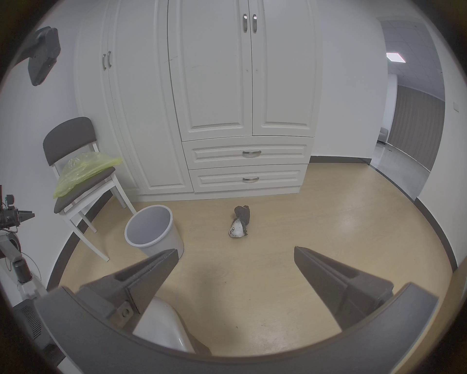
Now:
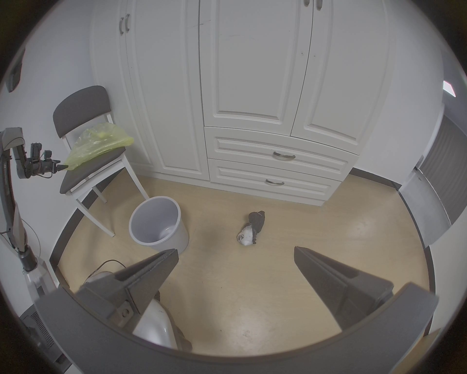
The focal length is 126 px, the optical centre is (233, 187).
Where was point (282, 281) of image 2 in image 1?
[283, 262]
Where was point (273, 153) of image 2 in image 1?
[243, 153]
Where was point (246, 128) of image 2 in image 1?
[216, 136]
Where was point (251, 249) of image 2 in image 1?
[244, 240]
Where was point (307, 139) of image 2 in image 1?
[267, 134]
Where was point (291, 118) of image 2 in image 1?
[249, 121]
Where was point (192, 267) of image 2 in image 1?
[192, 270]
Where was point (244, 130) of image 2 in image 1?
[215, 138]
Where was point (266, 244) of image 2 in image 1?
[257, 233]
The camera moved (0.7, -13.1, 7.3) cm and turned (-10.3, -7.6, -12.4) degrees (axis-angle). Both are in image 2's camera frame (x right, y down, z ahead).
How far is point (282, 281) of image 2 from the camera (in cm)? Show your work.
Same point in image 1: (283, 262)
Lens distortion: too large to triangulate
Estimated depth ≈ 48.8 cm
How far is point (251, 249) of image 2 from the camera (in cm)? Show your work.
Same point in image 1: (244, 240)
Lens distortion: small
Without the rotation = (244, 240) rotated by (10.3, 7.6, 12.4) degrees = (251, 218)
Disparity in y = 218 - 249 = -31 px
Pixels from centre = 218 - 187 = 31 px
Depth = (focal length · move down - pixels from centre · move ahead) / disparity = (126 · (-13.1) - 31 · 7.3) / (-31) = (-1650.6 - 226.3) / (-31) = -1876.9 / (-31) = 60.5 cm
